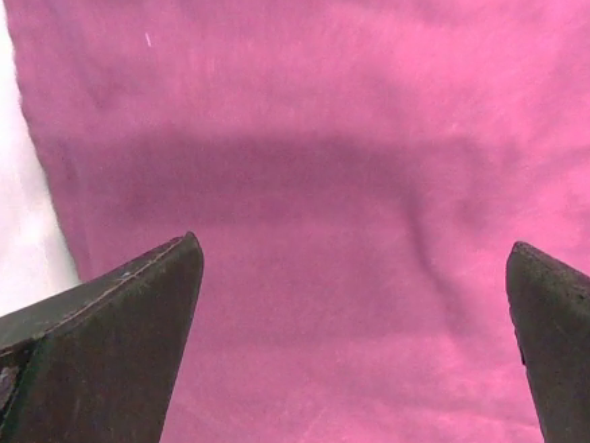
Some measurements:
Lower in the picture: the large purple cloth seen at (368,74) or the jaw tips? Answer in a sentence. The jaw tips are lower in the picture.
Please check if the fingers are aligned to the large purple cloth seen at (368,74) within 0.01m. No.
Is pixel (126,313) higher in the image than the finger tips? No.
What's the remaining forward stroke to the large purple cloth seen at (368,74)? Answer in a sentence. The axial distance from the jaws to the large purple cloth seen at (368,74) is 5.1cm.
